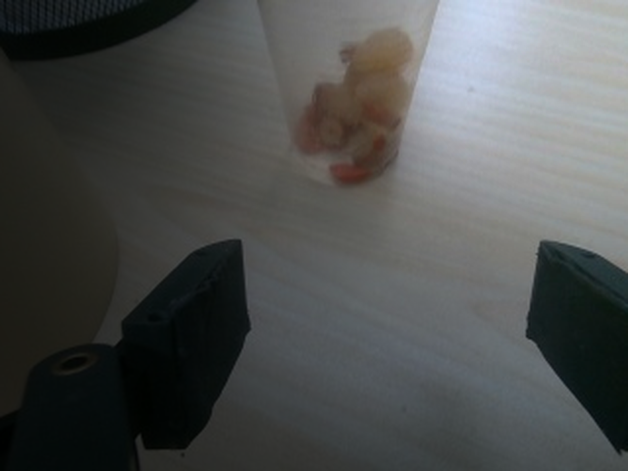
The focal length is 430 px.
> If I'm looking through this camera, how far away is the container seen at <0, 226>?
about 12.0 cm
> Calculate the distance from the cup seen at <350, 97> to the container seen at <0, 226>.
about 11.1 cm
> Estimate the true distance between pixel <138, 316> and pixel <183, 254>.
about 11.0 cm
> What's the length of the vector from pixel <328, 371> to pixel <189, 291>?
about 8.4 cm
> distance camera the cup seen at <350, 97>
about 15.0 cm
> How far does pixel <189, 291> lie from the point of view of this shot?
about 7.5 cm
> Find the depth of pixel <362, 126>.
about 16.2 cm
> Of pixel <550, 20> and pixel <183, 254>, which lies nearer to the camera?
pixel <183, 254>
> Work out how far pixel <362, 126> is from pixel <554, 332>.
about 10.5 cm
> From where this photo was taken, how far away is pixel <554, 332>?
about 8.4 cm
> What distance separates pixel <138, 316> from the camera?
about 6.8 cm
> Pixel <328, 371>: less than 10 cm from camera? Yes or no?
no
